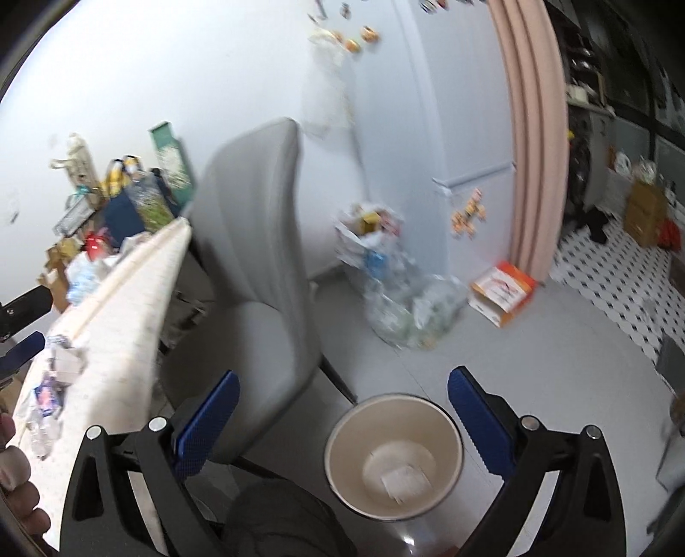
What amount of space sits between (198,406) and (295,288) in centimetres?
37.6

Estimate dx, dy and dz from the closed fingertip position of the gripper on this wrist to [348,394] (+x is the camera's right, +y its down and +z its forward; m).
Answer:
(0.019, 0.303, 0.713)

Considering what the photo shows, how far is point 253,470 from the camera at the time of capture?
1.783 feet

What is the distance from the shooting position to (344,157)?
3.589 ft

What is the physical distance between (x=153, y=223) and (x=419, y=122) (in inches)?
32.33

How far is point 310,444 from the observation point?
0.810m

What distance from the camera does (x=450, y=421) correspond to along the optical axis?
39.1 cm

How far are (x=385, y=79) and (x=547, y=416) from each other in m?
1.243

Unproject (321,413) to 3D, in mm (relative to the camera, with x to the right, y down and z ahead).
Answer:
(-79, 437, 895)

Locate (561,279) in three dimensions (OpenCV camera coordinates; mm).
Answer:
(1124, -72, 1006)

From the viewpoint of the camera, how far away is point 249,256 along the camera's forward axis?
65.6cm

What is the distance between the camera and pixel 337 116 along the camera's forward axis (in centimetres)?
92.2

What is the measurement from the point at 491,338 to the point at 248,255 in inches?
36.61

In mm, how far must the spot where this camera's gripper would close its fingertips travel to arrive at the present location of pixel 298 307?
350

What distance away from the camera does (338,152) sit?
1068mm

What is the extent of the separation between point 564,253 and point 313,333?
151.9 centimetres

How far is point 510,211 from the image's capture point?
35.87 inches

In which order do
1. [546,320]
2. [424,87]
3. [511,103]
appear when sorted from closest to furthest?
1. [424,87]
2. [511,103]
3. [546,320]

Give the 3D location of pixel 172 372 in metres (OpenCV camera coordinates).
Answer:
(-0.483, 0.223, 0.609)

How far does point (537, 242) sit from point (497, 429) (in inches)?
45.56

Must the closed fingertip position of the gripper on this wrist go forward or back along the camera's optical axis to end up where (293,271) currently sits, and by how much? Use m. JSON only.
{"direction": "forward", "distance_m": 0.303}

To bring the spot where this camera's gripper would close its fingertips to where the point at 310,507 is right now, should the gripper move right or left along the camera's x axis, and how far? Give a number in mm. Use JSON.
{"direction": "left", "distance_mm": 51}

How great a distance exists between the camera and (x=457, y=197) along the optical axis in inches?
29.72

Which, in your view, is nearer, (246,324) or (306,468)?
(246,324)

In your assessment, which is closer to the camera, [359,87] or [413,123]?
[413,123]

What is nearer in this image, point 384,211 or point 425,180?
point 425,180

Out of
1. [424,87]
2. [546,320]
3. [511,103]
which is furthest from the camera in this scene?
[546,320]
